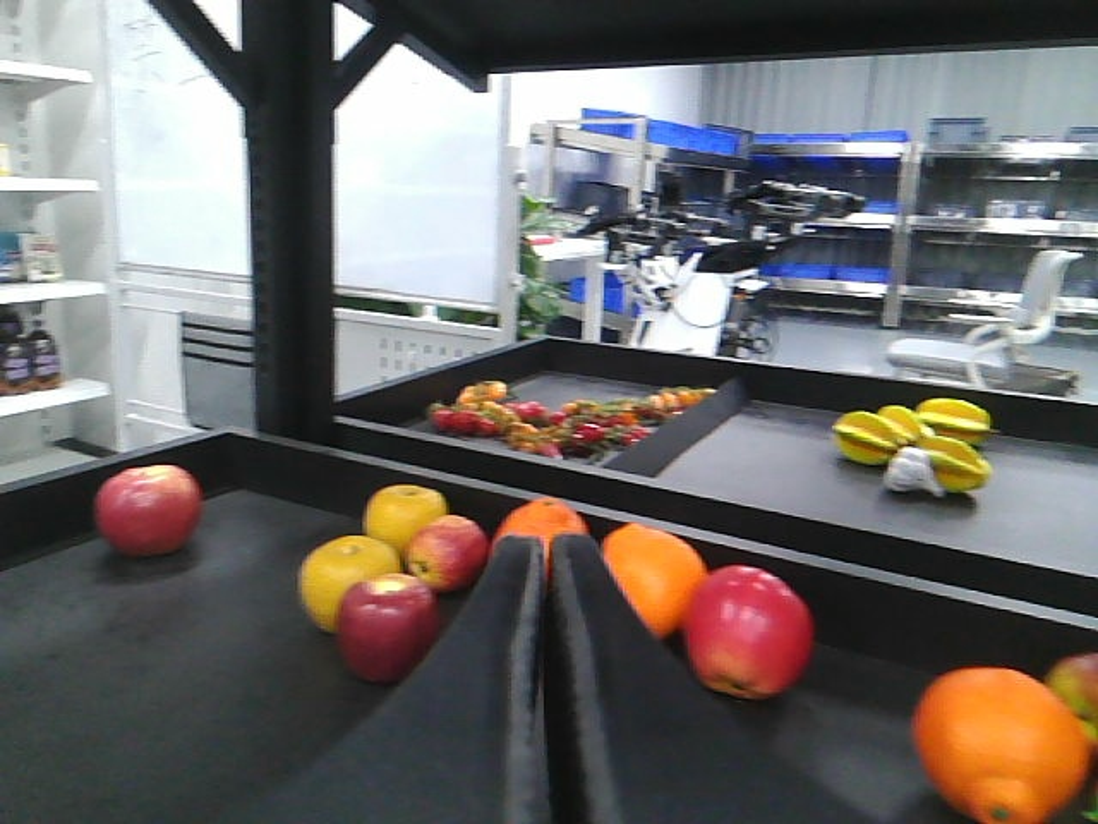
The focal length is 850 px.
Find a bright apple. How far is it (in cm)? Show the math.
Location: (748, 625)
Edges: (728, 692), (768, 573)
Size in pixels = √((768 − 728)² + (692 − 573)²) = 126 px
Real size ≈ 9.1 cm
Depth = focal length × real size ÷ size in pixels = 850 × 9.1 ÷ 126 = 61.4 cm
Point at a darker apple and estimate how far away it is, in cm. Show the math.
Location: (386, 625)
Edges: (388, 574), (388, 682)
Size in pixels = 682 − 574 = 108 px
Real size ≈ 7.9 cm
Depth = focal length × real size ÷ size in pixels = 850 × 7.9 ÷ 108 = 62.2 cm
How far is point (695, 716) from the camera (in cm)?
7.4
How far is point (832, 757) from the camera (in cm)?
57.7
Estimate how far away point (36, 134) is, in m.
2.613
